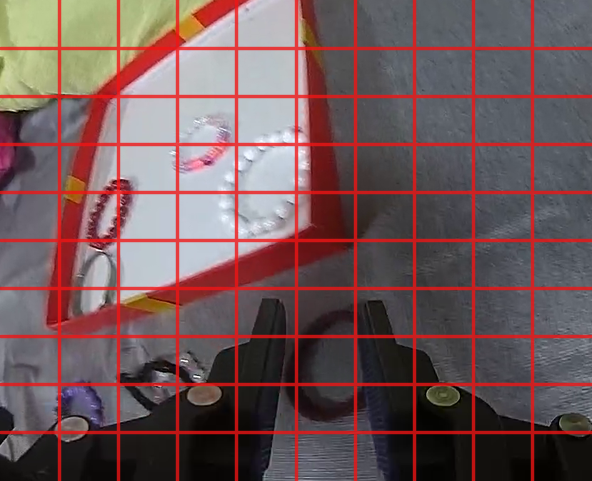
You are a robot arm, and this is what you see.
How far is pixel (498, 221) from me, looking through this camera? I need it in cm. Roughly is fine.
17cm or so.
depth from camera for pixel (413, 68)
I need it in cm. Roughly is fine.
It's 23cm away.
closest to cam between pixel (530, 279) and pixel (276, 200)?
I'd say pixel (530, 279).
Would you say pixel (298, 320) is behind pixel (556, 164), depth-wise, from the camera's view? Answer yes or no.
yes
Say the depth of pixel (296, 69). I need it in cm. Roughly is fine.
Depth: 28cm.
